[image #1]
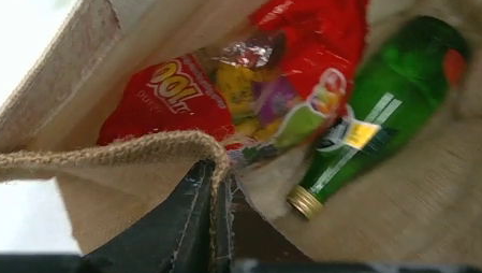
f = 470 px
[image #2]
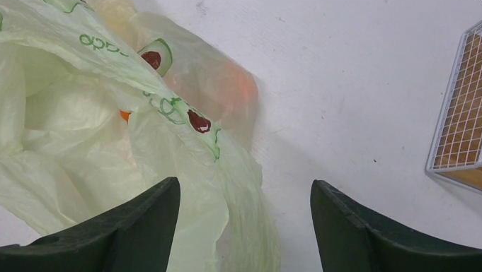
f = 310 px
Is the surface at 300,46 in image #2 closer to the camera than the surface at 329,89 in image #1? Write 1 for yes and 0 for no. 0
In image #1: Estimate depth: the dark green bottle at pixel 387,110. Around 36.0 centimetres.
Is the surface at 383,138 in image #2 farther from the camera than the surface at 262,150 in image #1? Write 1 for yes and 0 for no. 1
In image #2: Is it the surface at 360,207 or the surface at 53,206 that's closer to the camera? The surface at 360,207.
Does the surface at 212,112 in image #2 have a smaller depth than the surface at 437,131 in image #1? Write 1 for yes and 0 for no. 1
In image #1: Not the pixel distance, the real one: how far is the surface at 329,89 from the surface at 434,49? Around 13.6 centimetres.
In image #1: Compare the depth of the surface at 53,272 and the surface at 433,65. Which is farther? The surface at 433,65.
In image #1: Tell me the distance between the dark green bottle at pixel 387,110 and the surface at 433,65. Around 5.2 centimetres.
